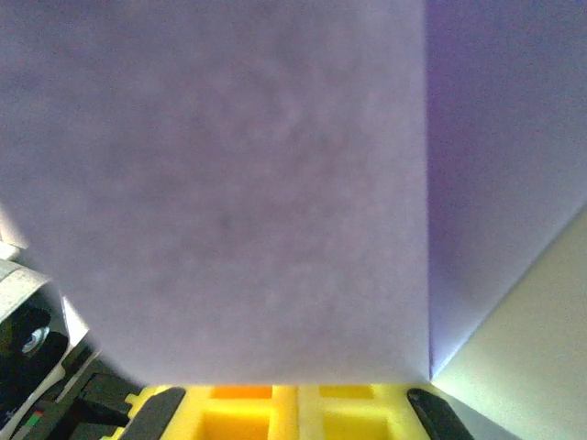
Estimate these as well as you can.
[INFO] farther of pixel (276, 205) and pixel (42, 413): Pixel (42, 413).
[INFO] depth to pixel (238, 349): 6.4 centimeters.
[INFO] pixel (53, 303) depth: 11.4 centimeters.
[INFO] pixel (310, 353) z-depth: 6.4 centimeters.
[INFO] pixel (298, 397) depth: 6.1 centimeters.
